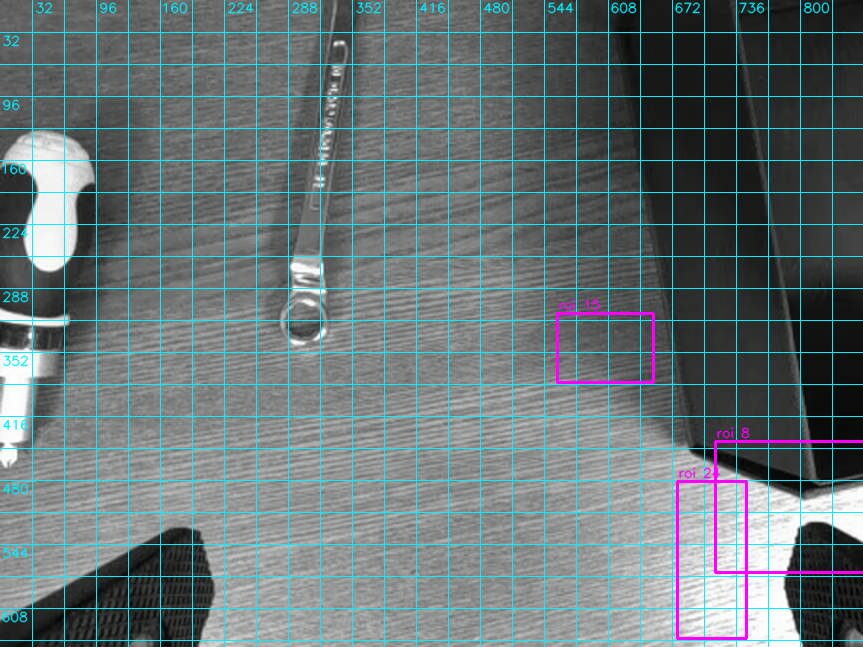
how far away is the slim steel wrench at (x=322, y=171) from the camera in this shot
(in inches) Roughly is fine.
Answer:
9
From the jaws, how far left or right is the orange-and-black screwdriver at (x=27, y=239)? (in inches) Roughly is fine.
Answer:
left 6
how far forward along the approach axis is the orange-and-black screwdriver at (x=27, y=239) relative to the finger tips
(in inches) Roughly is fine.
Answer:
5
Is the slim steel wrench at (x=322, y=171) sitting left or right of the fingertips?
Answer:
left
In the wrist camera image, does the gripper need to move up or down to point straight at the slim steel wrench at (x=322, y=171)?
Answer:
up
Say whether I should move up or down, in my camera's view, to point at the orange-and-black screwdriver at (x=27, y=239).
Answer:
up
